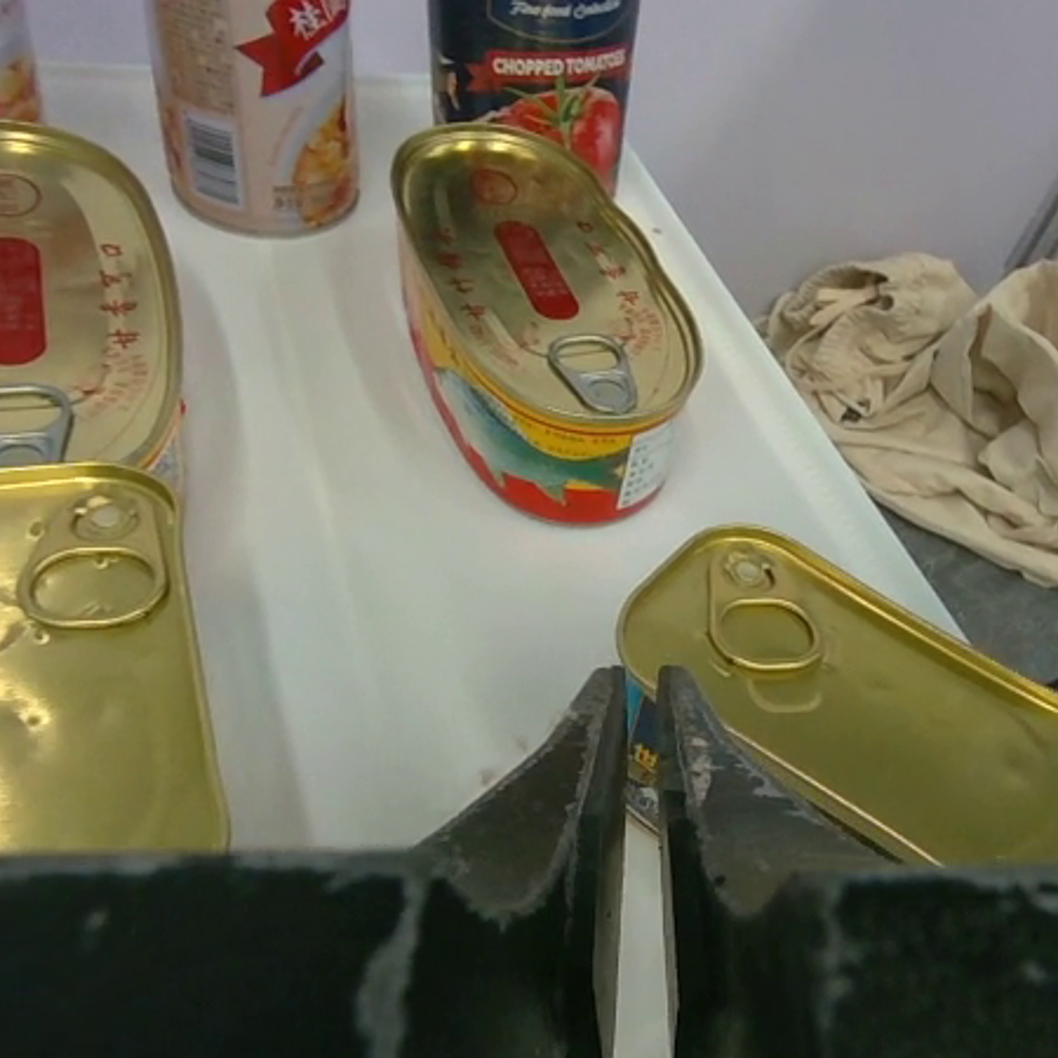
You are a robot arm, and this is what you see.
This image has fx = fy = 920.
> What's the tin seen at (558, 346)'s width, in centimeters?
7.9cm
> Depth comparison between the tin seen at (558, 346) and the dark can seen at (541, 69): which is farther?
the dark can
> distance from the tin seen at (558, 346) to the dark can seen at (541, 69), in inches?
4.6in
